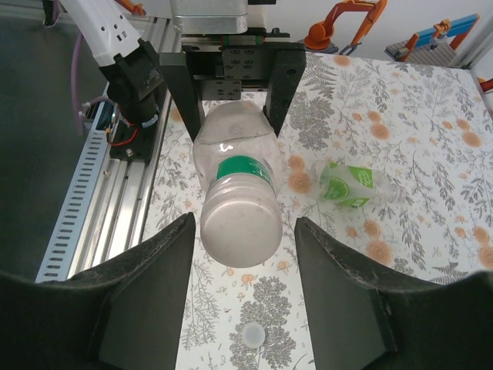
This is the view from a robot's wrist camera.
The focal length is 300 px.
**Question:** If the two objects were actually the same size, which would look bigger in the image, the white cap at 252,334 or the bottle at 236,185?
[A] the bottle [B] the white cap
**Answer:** [A]

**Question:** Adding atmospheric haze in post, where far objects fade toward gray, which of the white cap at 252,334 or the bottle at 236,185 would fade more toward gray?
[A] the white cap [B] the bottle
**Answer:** [A]

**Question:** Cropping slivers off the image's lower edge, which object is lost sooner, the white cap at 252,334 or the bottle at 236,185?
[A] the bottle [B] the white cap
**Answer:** [B]

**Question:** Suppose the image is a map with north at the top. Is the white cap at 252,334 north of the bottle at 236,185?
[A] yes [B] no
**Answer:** [B]

